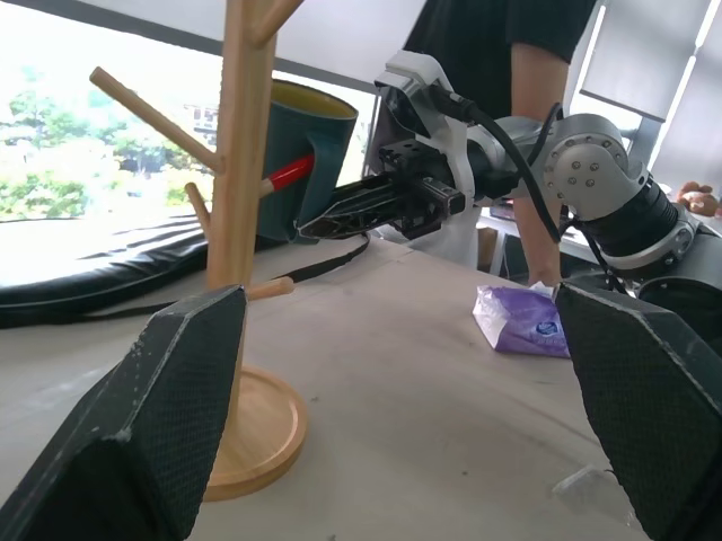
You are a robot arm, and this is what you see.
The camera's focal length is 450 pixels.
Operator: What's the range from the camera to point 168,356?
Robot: 6.5 centimetres from the camera.
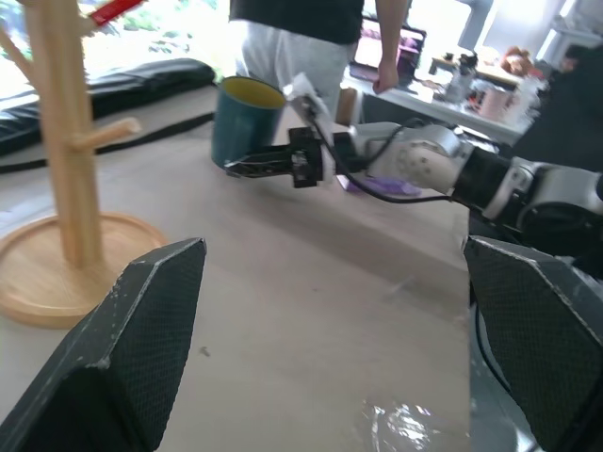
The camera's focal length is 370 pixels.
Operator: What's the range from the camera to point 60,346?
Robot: 6.1 centimetres from the camera.
